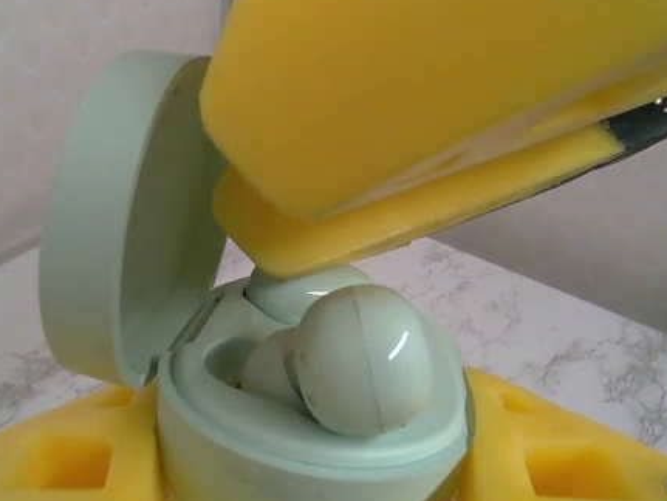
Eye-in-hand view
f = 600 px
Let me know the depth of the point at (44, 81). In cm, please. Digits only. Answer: 60.3
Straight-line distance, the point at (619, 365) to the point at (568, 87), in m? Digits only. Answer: 0.635
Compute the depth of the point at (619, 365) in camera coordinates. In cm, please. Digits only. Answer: 60.3
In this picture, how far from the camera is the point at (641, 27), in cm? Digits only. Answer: 3.6
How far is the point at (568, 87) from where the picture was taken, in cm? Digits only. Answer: 3.9
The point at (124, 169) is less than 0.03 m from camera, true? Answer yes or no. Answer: no
